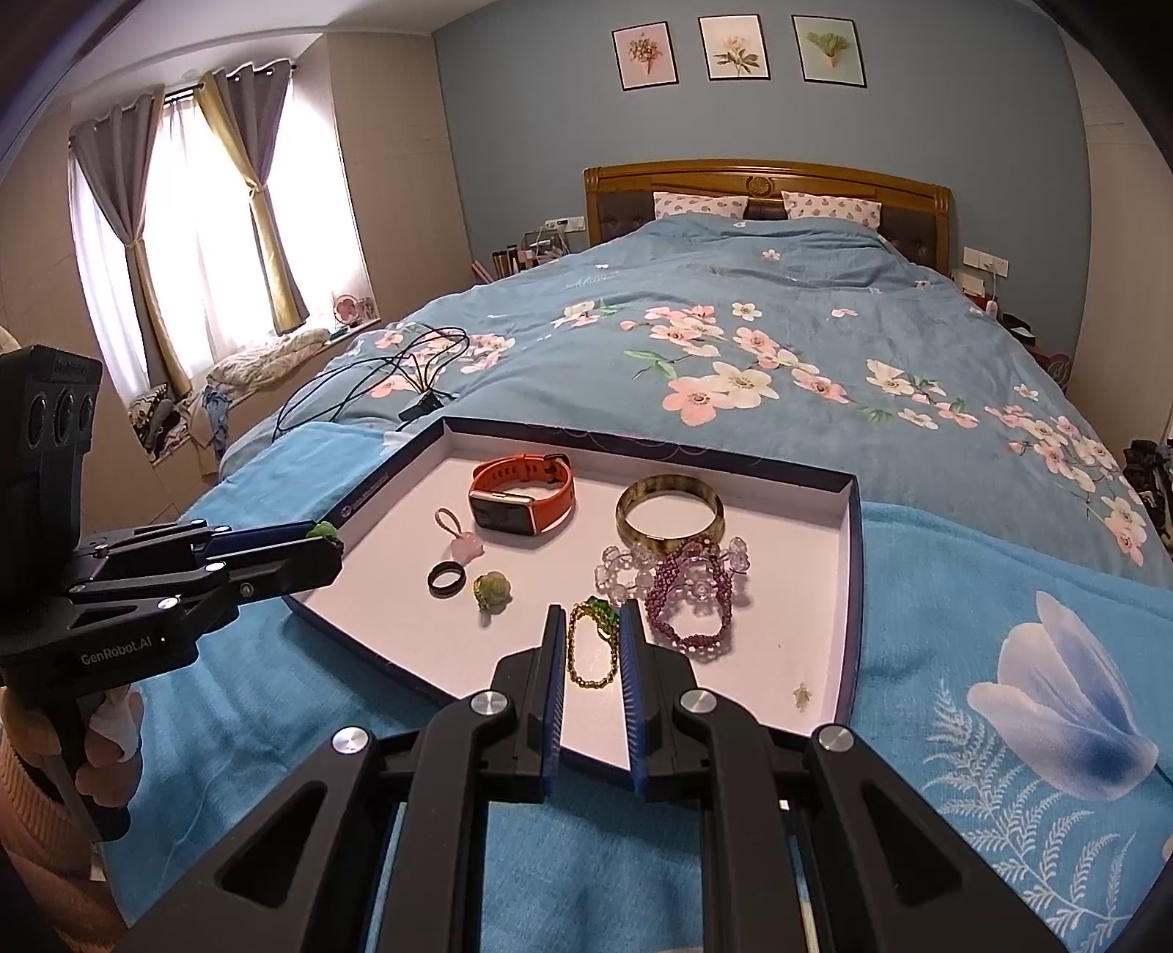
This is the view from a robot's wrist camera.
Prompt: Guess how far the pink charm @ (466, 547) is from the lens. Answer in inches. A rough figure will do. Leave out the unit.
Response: 10

